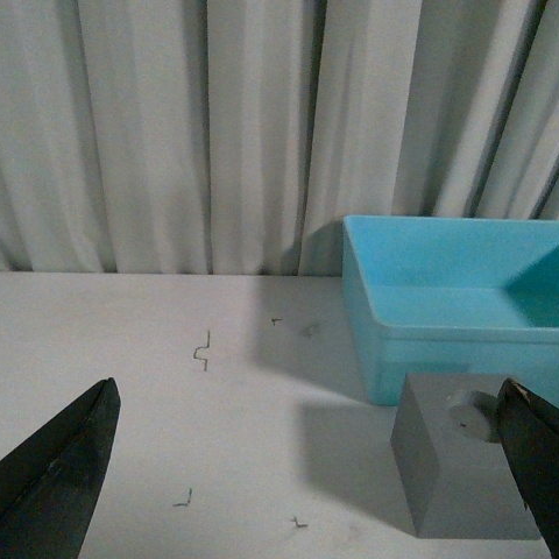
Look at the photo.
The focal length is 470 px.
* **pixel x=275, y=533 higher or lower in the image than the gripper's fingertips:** Lower.
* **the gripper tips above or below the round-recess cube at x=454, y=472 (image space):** Above.
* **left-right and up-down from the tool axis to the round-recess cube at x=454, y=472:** Right 11.8 centimeters / down 18.1 centimeters.
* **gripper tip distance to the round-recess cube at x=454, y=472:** 24.6 centimeters.
